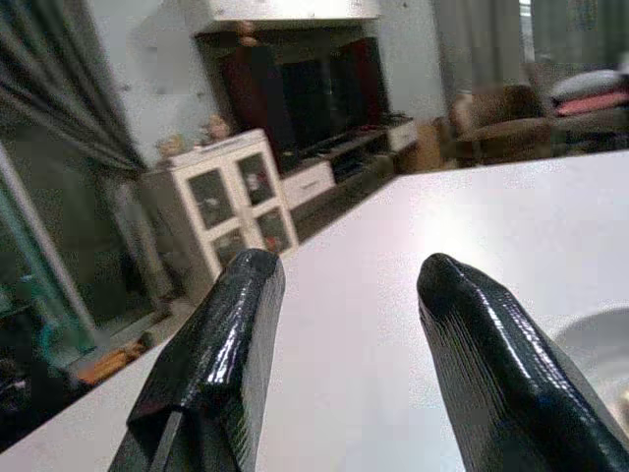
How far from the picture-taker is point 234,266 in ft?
0.278

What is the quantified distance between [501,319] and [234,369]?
4.5 centimetres

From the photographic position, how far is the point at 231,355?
6.3 centimetres

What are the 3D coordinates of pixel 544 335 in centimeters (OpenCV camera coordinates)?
(3.8, 1.7, 6.7)

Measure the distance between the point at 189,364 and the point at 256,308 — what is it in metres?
0.016

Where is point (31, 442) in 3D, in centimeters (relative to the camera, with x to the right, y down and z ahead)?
(-27.9, 20.4, 39.2)

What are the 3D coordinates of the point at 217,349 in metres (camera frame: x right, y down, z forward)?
(-0.016, 0.018, 0.064)

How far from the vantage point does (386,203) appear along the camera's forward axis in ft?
2.826

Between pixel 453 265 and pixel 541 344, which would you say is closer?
pixel 541 344

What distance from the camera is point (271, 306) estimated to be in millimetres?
87

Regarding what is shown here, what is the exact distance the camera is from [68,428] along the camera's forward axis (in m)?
0.396

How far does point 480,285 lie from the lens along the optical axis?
0.253 ft

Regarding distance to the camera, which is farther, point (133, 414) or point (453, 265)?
point (453, 265)

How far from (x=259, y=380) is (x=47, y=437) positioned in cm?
44.2

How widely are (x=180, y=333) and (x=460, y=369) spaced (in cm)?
5.2

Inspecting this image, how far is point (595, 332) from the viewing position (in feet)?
0.874

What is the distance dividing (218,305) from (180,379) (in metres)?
0.015

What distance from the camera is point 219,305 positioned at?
72 millimetres

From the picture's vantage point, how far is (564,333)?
26.1cm
